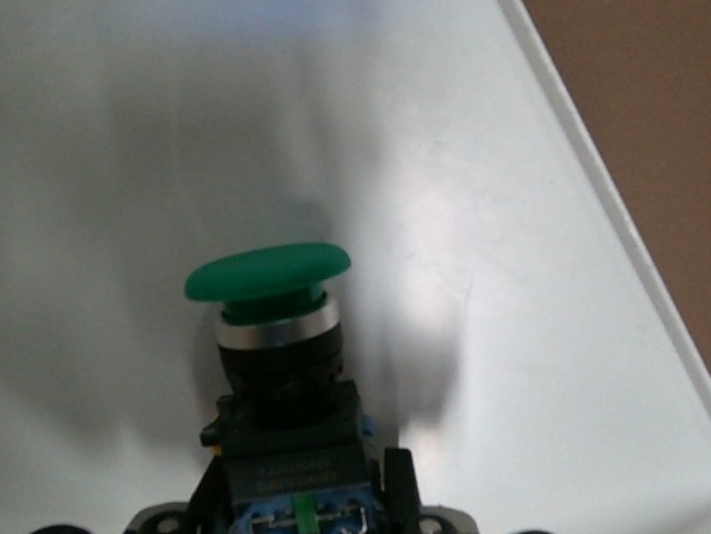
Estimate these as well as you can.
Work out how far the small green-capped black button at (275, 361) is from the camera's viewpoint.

The camera is separated from the small green-capped black button at (275, 361) by 0.131 m.

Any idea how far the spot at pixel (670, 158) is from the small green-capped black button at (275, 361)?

The actual distance between the spot at pixel (670, 158) and the small green-capped black button at (275, 361) is close to 0.144 m.

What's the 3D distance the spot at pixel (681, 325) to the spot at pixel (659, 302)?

The spot at pixel (681, 325) and the spot at pixel (659, 302) are 0.012 m apart.

